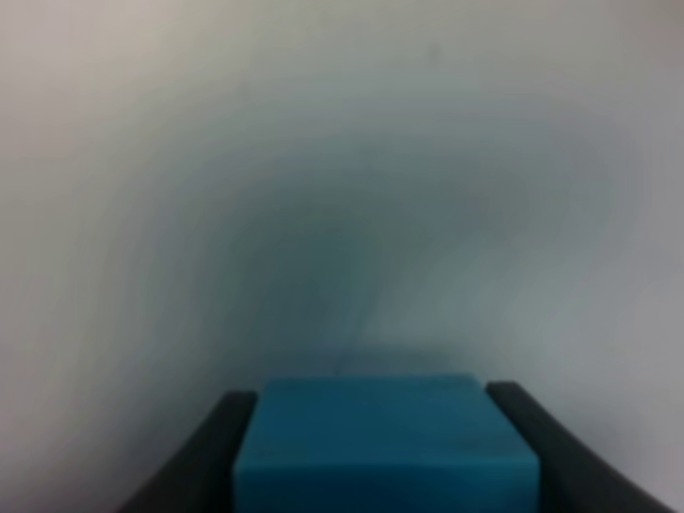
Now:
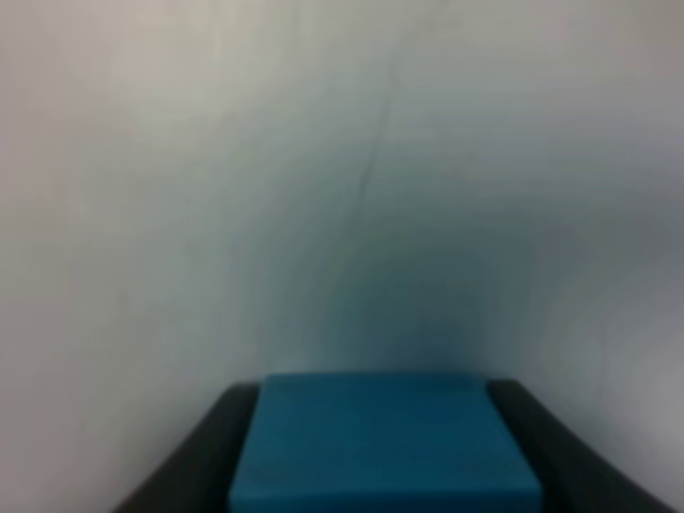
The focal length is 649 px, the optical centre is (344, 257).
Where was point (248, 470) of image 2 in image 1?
moved
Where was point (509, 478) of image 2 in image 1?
moved
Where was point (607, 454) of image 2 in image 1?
on the gripper
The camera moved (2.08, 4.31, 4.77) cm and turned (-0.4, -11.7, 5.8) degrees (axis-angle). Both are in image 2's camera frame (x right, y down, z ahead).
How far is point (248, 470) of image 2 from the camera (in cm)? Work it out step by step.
In image 1: it moved, so can't triangulate
Depth ≈ 9.9 cm
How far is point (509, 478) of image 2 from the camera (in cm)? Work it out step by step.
In image 1: it moved, so can't triangulate
Depth ≈ 9.8 cm
